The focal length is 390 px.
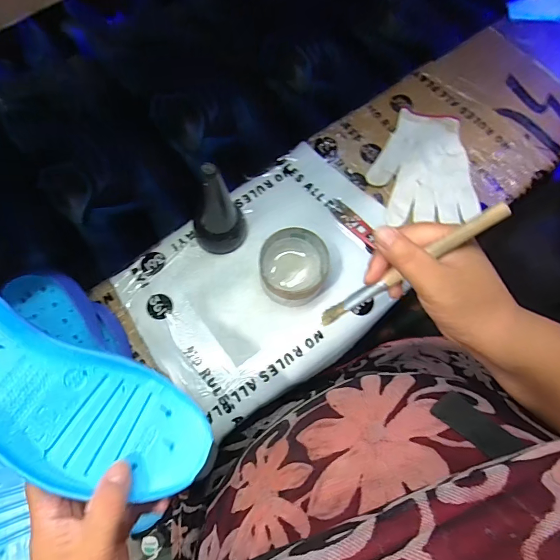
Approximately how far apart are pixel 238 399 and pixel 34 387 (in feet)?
0.76

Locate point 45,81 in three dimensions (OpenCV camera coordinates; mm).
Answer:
(-379, -322, 632)

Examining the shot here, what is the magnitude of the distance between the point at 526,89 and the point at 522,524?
65.9cm

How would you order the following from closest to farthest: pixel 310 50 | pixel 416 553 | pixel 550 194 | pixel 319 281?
pixel 416 553
pixel 319 281
pixel 310 50
pixel 550 194

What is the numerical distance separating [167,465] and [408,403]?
0.625 feet

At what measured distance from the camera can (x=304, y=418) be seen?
0.34 meters

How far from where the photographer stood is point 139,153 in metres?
0.60

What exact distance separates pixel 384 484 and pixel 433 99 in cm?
55.0

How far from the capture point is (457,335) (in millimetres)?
277

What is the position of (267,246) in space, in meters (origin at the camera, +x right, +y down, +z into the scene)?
(-0.015, -0.039, 0.458)

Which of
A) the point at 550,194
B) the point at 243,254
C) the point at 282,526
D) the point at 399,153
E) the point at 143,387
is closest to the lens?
the point at 282,526

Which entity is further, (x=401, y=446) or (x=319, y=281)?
(x=319, y=281)

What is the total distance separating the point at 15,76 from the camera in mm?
636

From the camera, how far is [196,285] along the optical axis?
49.0 centimetres

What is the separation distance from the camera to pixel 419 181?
1.770 feet

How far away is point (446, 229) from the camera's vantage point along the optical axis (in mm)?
277

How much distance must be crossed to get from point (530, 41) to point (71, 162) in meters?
0.79

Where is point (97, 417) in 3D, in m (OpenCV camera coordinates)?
(-0.132, 0.099, 0.278)

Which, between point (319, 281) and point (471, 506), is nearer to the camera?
point (471, 506)

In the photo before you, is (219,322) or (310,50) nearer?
(219,322)

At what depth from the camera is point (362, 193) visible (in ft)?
1.75

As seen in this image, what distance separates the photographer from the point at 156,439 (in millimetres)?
289

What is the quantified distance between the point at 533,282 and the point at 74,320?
27.92 inches
